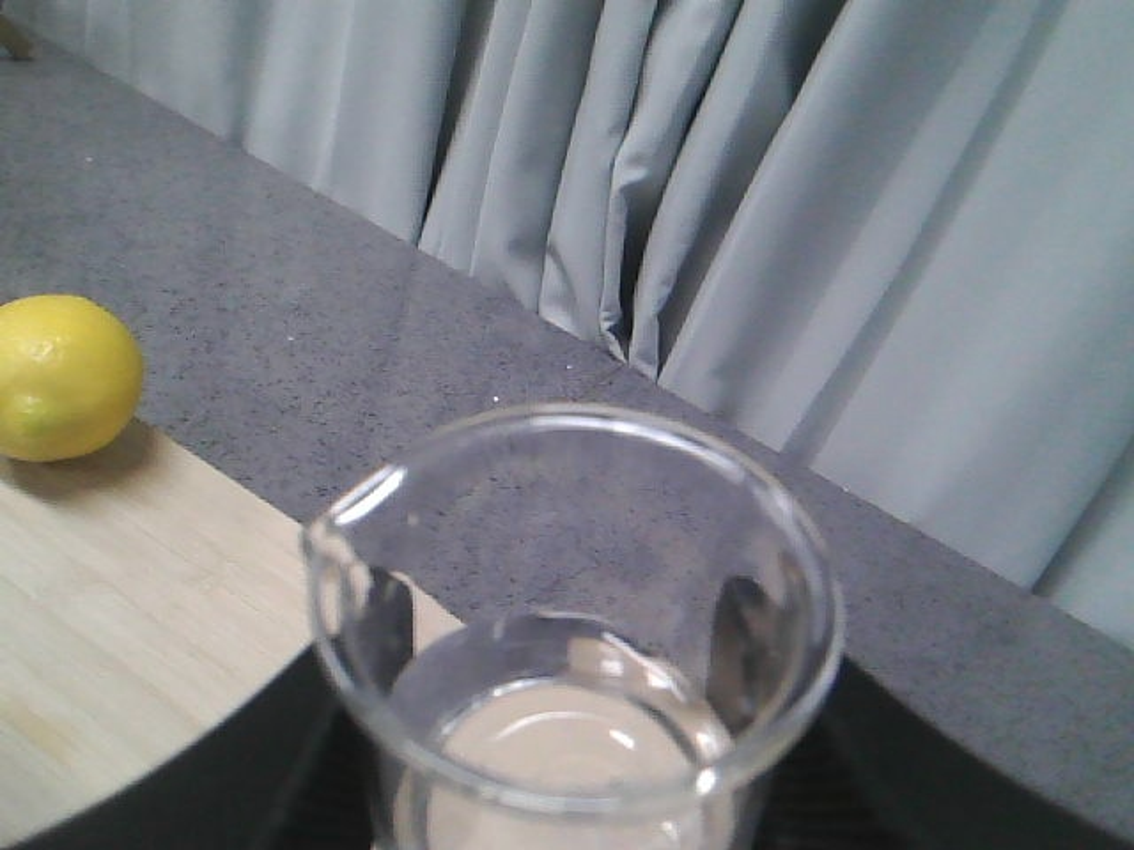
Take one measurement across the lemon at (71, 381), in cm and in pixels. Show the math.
Real span ~ 6.5 cm
Edges: (71, 296), (71, 455)
Apparent span = 455 - 296 = 159 px
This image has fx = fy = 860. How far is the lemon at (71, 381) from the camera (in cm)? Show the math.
Distance = focal length * real span / apparent span = 860 * 6.5 / 159 = 35.2 cm
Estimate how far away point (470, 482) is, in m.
0.098
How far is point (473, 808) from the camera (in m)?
0.069
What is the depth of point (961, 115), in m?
0.546
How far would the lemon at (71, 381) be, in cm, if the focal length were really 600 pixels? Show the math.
Distance = focal length * real span / apparent span = 600 * 6.5 / 159 = 24.5 cm
